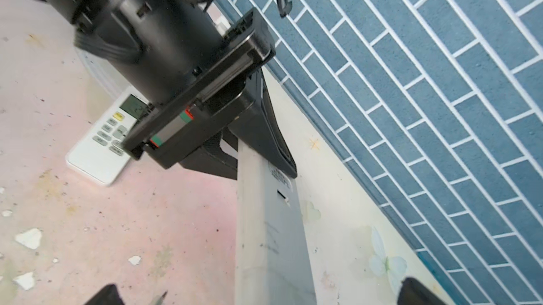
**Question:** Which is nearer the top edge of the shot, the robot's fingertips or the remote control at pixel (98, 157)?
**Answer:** the remote control at pixel (98, 157)

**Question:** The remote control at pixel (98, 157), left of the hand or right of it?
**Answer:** left

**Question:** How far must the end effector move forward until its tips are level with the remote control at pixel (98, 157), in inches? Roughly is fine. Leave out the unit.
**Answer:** 9

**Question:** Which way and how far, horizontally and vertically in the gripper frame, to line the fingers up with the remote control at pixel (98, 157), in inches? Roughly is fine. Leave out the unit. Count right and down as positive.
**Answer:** [-7, 3]

